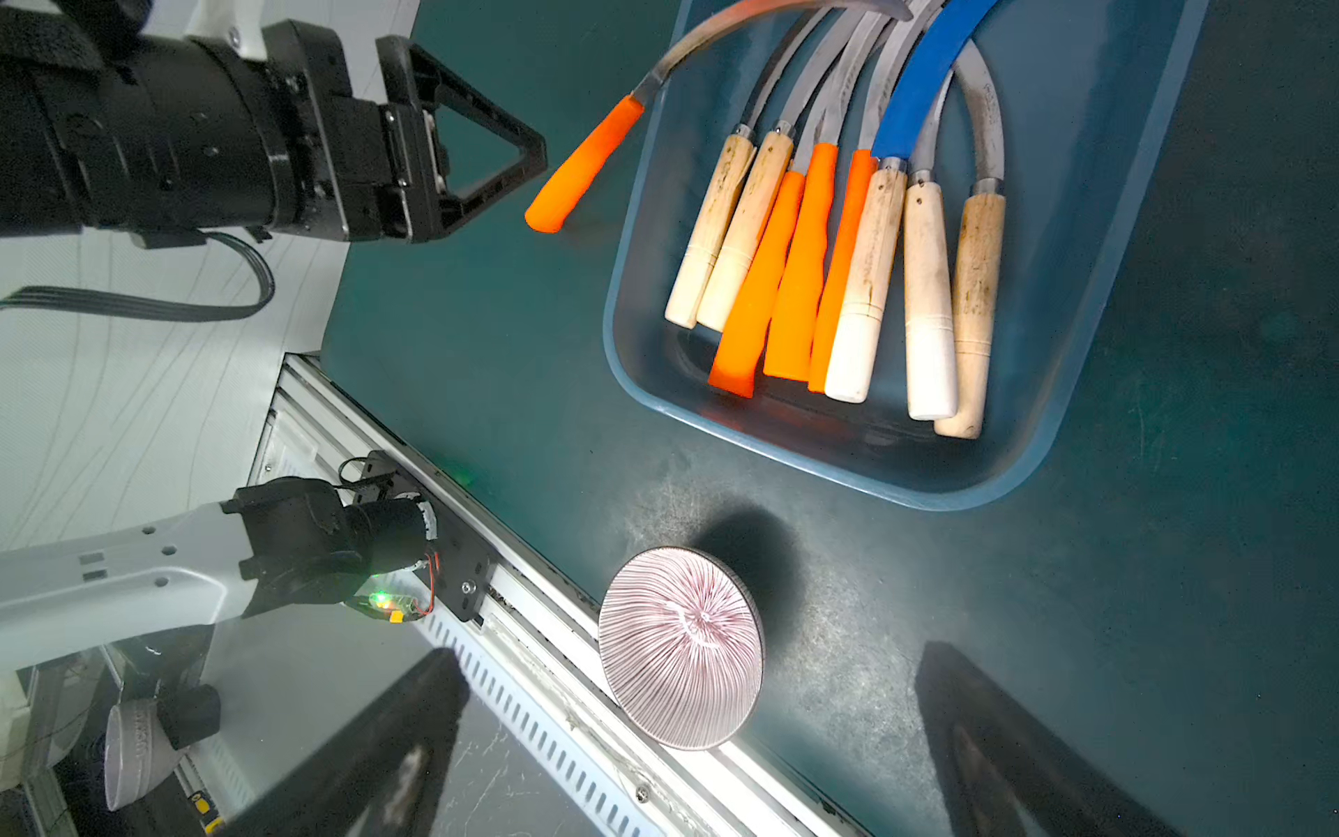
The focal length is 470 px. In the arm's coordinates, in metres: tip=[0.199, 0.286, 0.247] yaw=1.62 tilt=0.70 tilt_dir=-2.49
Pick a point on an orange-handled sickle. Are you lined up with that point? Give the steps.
Orange-handled sickle: at (750, 315)
Spot straight below the gripper: (833, 529)
Gap right in the image ≈ -0.046 m
Gap up in the image ≈ 0.131 m
Image right, in the arm's axes = (cos(yaw), sin(yaw)) = (cos(1.62), sin(1.62)) = (-0.049, 0.999)
Image up, in the arm's axes = (-sin(yaw), cos(yaw)) = (-0.999, -0.049)
Move = gap right × image right + gap up × image up = -0.046 × (-0.049, 0.999) + 0.131 × (-0.999, -0.049) = (-0.129, -0.052) m
Goal = tip + move = (0.199, 0.286) + (-0.129, -0.052) = (0.070, 0.234) m
Length of the move = √((-0.129)² + (-0.052)²) = 0.139 m
Lined up (within 0.02 m)? 0.139 ≥ 0.02, so no
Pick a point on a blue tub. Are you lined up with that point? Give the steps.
Blue tub: at (1090, 62)
Spot straight below the gripper: (833, 529)
Gap right in the image ≈ 0.144 m
Gap up in the image ≈ 0.248 m
Image right, in the arm's axes = (cos(yaw), sin(yaw)) = (cos(1.62), sin(1.62)) = (-0.049, 0.999)
Image up, in the arm's axes = (-sin(yaw), cos(yaw)) = (-0.999, -0.049)
Move = gap right × image right + gap up × image up = 0.144 × (-0.049, 0.999) + 0.248 × (-0.999, -0.049) = (-0.255, 0.132) m
Goal = tip + move = (0.199, 0.286) + (-0.255, 0.132) = (-0.056, 0.418) m
Length of the move = √((-0.255)² + 0.132²) = 0.287 m
Lined up (within 0.02 m)? 0.287 ≥ 0.02, so no
